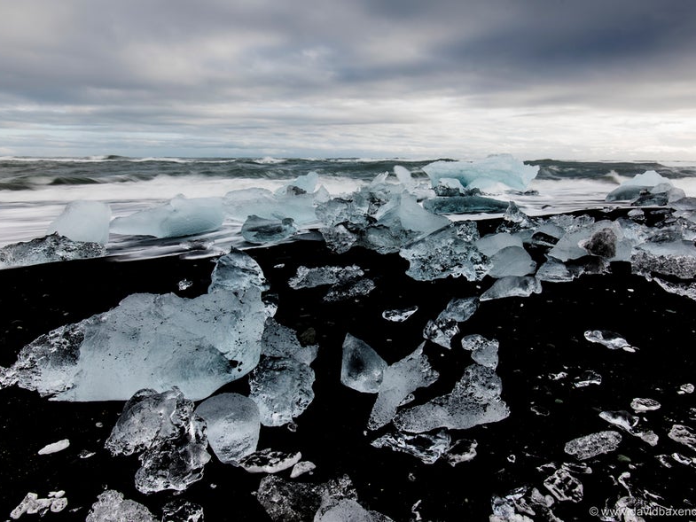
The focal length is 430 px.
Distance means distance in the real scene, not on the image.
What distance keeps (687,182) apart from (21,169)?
60.2 ft

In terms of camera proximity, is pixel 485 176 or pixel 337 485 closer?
pixel 337 485

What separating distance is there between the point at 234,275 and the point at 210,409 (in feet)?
3.46

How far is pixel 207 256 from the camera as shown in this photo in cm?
276

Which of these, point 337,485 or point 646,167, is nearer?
point 337,485

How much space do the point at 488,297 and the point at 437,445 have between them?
102cm

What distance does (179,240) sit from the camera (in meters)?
3.31

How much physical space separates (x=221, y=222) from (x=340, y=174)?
367 inches

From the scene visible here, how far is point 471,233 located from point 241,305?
4.85ft

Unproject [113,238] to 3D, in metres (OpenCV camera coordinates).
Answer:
(-1.79, -0.17, 3.37)

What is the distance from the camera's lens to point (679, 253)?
219cm

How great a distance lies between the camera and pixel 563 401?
120cm

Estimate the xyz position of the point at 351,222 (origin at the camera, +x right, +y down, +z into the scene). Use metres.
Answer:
(0.03, -0.30, 3.26)

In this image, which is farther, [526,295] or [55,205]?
[55,205]

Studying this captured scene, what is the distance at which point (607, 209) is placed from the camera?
15.8 ft

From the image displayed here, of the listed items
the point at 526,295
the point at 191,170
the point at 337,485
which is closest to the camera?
the point at 337,485

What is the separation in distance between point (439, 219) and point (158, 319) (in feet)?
6.56

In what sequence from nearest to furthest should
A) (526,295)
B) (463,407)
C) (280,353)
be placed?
(463,407) < (280,353) < (526,295)

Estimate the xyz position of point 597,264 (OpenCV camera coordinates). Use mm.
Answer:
(1360, 19, 2295)

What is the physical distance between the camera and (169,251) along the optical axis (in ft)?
9.65

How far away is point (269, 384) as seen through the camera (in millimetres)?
1241

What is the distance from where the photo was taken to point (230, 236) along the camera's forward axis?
11.3 feet

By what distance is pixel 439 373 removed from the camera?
135 centimetres
